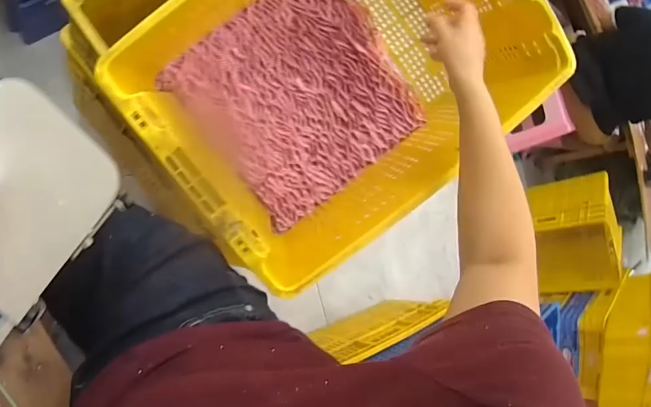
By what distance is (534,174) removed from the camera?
98.47 inches

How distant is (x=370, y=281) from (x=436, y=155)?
0.808 metres

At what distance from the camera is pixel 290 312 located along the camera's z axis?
1.177 m

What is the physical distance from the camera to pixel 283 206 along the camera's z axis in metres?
0.722

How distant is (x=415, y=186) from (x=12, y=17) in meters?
0.965

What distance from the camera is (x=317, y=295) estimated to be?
3.928ft

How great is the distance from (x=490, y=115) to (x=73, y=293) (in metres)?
0.511

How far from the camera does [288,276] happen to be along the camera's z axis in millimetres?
574

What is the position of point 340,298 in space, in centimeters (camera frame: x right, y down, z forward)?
(5.3, 28.9, 124.2)

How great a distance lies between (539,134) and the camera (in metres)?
1.633

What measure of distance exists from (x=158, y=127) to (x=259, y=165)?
9.89 inches

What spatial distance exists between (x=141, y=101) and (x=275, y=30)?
30.9 cm

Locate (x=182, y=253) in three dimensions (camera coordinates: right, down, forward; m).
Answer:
(-0.163, 0.058, 0.451)

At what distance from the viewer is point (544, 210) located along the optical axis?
1585mm

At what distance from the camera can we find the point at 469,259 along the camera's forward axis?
0.385 meters

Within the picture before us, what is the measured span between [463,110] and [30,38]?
93.4 cm

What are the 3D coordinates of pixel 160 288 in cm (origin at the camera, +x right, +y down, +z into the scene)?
(-17.7, 9.3, 41.2)

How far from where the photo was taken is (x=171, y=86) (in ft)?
2.111
